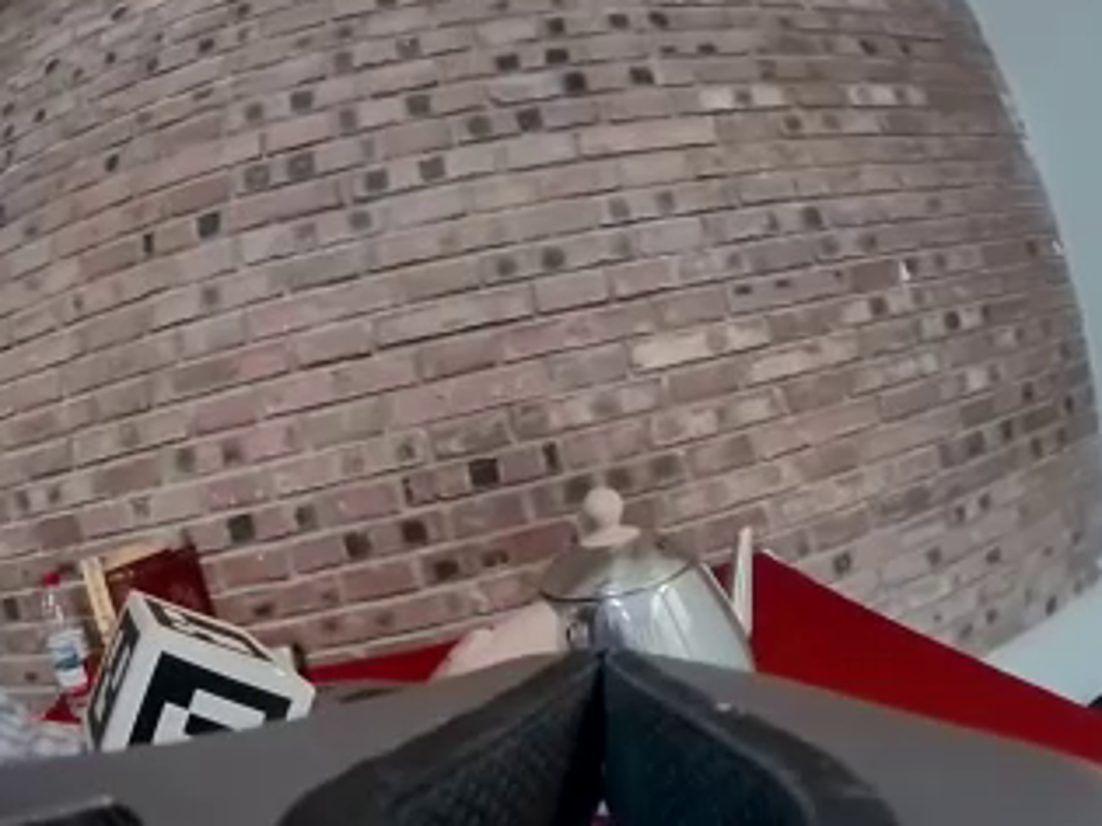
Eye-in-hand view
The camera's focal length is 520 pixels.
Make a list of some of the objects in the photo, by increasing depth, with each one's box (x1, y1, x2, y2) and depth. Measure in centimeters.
- black and white marker cube: [87, 592, 315, 749], 13.7 cm
- silver metal teapot: [539, 486, 752, 672], 27.5 cm

